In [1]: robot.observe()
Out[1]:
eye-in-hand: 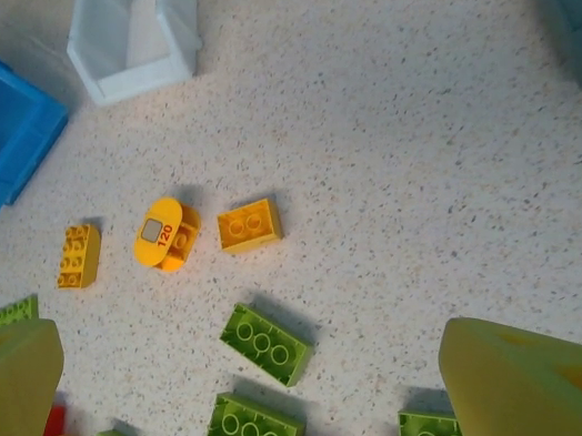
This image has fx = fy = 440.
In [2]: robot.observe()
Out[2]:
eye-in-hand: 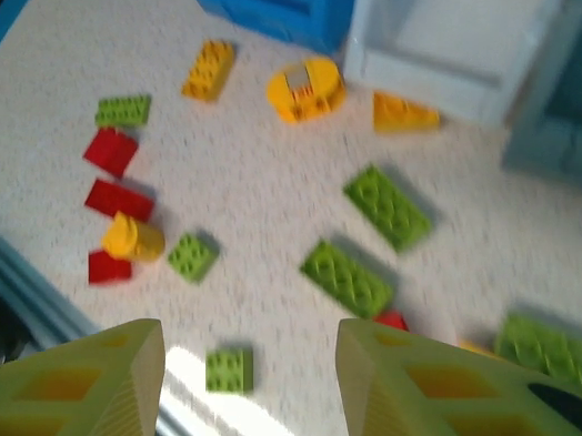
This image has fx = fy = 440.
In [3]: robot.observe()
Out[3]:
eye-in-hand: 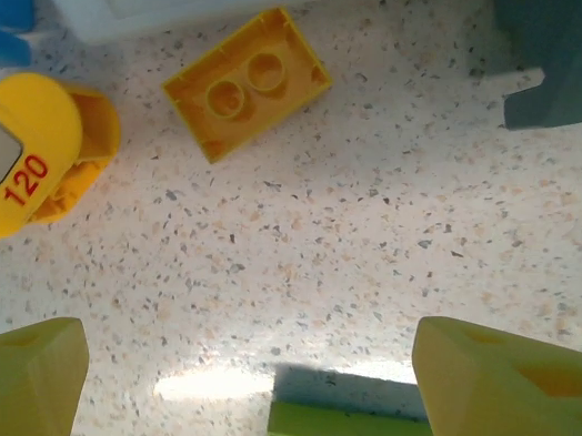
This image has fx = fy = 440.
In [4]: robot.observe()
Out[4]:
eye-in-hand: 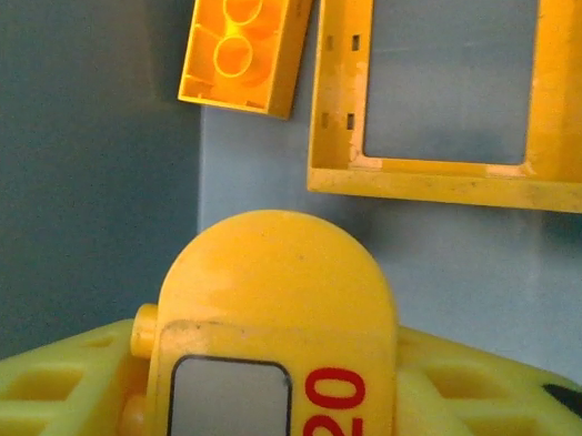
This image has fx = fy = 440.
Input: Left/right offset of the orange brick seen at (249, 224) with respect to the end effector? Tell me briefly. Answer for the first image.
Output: Maybe 0.1 inches to the right.
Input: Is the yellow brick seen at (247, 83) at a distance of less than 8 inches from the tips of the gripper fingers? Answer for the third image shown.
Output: yes
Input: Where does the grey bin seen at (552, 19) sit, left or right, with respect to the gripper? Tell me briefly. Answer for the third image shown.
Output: Right, I think.
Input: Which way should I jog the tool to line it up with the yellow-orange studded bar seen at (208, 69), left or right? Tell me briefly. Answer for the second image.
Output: Left, judging by the image.
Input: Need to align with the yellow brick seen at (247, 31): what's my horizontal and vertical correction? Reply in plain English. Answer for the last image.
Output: 0.0 inches to the left and 2.1 inches up to line up with the yellow brick seen at (247, 31).
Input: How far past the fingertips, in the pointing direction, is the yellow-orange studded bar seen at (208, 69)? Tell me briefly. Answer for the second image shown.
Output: Around 14.0 inches to go.
